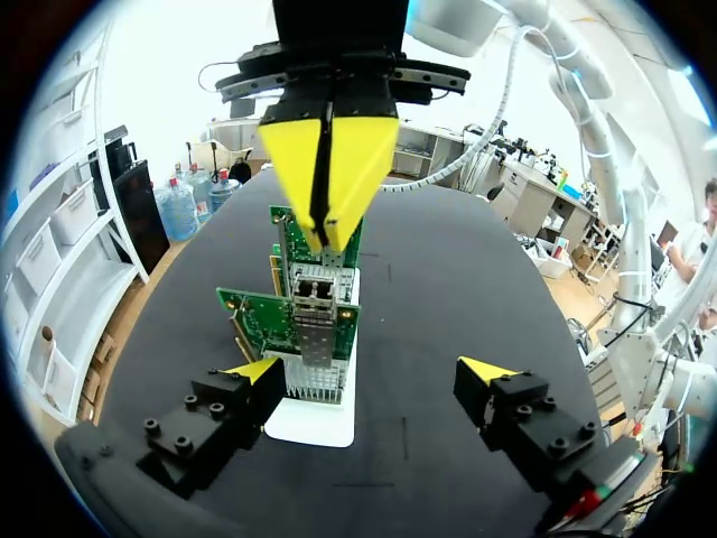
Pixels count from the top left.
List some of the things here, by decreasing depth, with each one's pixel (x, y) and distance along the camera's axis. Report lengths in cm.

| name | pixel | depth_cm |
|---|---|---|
| white plastic bin | [551, 267] | 166.9 |
| white desk | [527, 198] | 153.7 |
| blue water bottle | [199, 181] | 137.0 |
| blue water bottle | [224, 187] | 127.2 |
| blue water bottle | [178, 205] | 121.0 |
| green circuit board | [298, 250] | 16.8 |
| green circuit board | [267, 323] | 10.5 |

